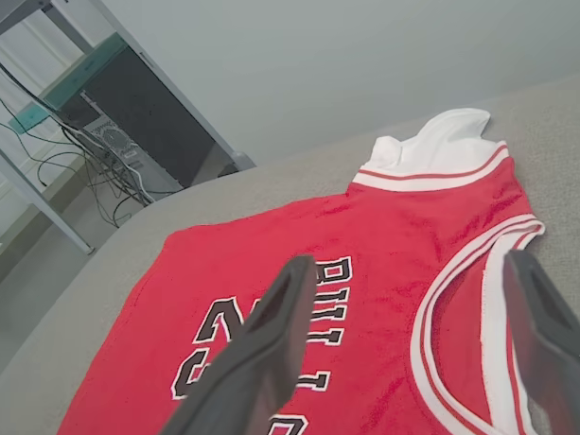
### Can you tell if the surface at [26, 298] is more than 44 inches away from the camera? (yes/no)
Yes.

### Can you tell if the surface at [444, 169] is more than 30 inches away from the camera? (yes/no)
No.

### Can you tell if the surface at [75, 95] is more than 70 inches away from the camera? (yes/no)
No.

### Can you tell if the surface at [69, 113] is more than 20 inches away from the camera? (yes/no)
Yes.

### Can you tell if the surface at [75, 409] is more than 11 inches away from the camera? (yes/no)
Yes.

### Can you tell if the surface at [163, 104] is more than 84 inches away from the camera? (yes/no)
No.

